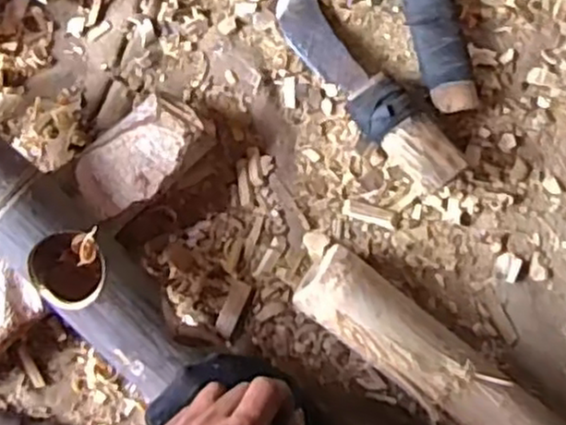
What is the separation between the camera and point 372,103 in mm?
640

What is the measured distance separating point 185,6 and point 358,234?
27.0 cm

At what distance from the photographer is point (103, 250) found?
577 millimetres

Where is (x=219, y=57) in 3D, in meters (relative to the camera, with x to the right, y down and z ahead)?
(-0.062, -0.149, 0.673)

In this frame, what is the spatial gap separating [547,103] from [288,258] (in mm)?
272

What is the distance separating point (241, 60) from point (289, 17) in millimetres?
61

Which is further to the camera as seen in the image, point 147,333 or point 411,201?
point 411,201

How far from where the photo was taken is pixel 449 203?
68.3 cm

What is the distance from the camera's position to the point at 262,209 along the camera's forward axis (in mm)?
680

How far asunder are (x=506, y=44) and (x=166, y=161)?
32.7 cm

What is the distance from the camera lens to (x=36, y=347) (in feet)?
2.19

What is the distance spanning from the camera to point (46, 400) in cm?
67.7

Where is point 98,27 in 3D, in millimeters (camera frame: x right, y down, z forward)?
(-181, -182, 669)

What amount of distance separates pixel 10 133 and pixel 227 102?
8.59 inches

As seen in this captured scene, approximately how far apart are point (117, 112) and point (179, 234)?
0.13 m

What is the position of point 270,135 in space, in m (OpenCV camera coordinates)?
(-0.013, -0.074, 0.679)

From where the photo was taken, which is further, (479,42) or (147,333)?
(479,42)

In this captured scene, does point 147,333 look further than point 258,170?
No

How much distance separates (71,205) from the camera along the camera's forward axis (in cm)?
58.4

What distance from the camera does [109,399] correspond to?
2.226ft

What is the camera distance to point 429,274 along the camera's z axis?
0.69 metres
